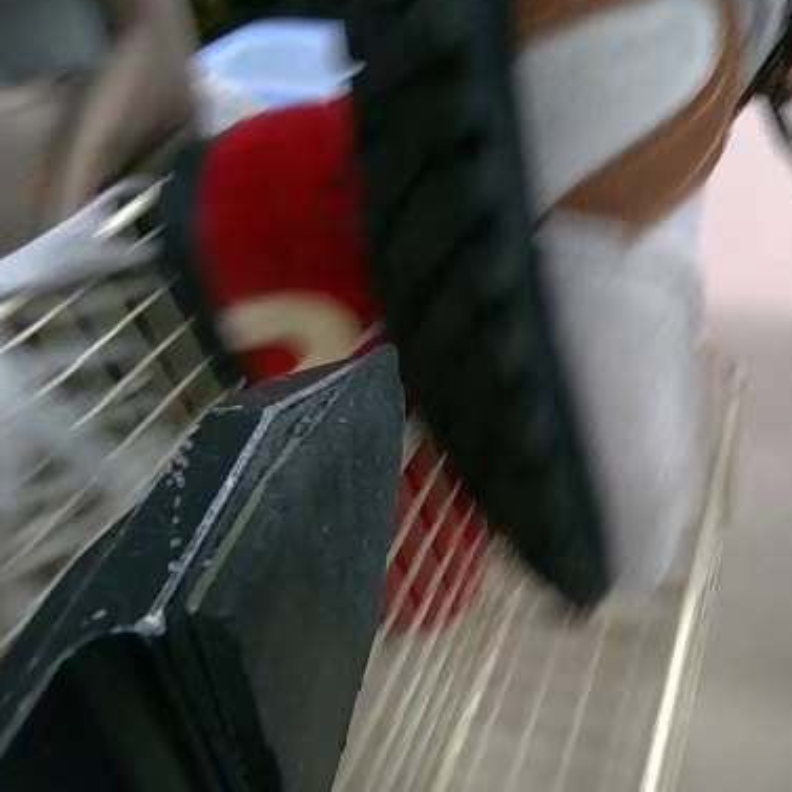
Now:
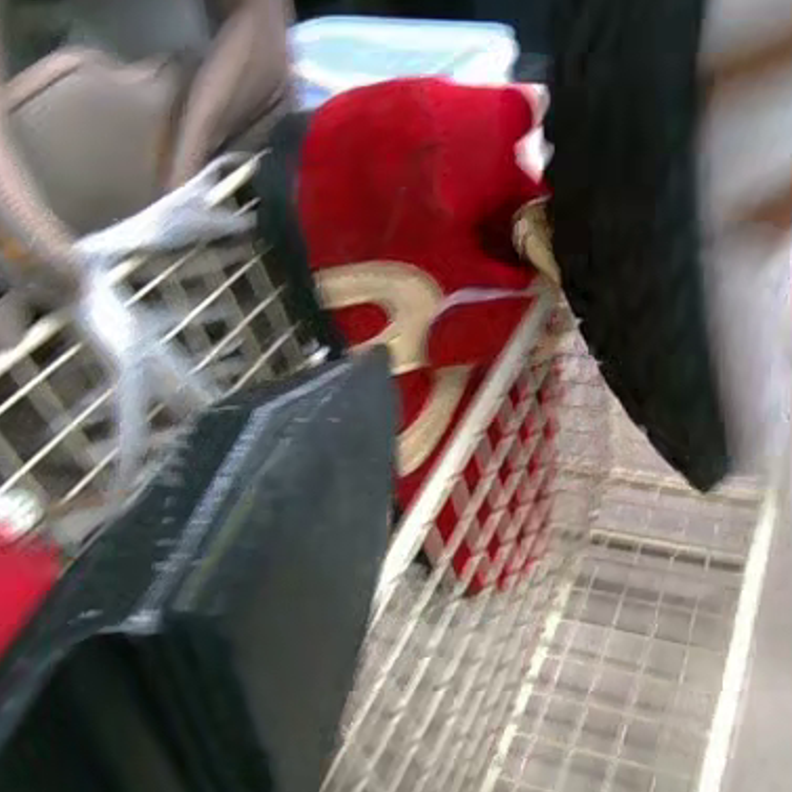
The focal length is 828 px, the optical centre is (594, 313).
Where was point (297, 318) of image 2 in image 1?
[209, 350]
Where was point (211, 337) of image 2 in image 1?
[112, 375]
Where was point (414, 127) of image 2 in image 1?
[325, 151]
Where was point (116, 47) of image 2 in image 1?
[0, 66]
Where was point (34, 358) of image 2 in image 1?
out of view
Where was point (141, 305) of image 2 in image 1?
[24, 348]
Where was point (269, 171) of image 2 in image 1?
[175, 196]
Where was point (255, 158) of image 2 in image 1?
[156, 185]
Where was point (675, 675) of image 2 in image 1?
[616, 707]
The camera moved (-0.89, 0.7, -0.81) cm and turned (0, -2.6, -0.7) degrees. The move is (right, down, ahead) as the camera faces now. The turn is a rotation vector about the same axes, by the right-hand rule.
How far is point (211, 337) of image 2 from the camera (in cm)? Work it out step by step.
In image 1: (112, 375)
Lens distortion: too large to triangulate
Depth by eye ≈ 19.2 cm
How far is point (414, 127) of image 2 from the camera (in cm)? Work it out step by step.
In image 1: (325, 151)
Lens distortion: small
Corrected for the turn = (325, 151) rotated by (0, 2.6, 0.7) degrees = (368, 150)
Parallax in x = 368 - 414 = -46 px
Pixels from centre = 368 - 594 = -226 px
Depth = (focal length * move right - pixels from centre * move ahead) / parallax = (828 * (-0.89) - (-226) * (-0.81)) / (-46) = (-736.92 - 183.06) / (-46) = -919.98 / (-46) = 20.0 cm
